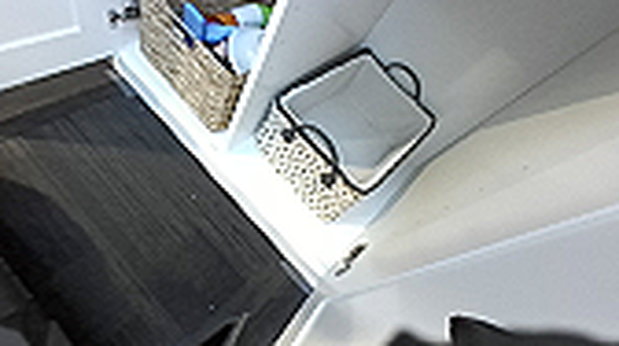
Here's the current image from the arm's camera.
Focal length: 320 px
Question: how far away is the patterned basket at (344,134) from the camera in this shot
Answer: 0.899 meters

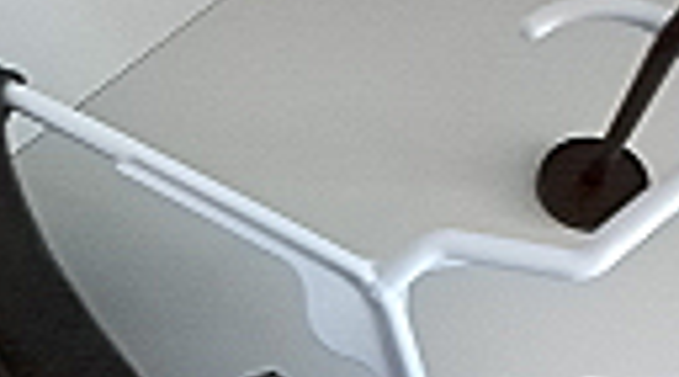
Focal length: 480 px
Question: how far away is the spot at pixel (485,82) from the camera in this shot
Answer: 0.289 meters

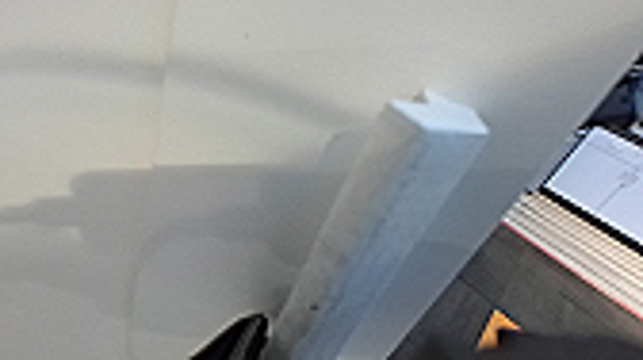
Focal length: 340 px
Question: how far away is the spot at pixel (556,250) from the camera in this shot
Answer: 2.725 meters

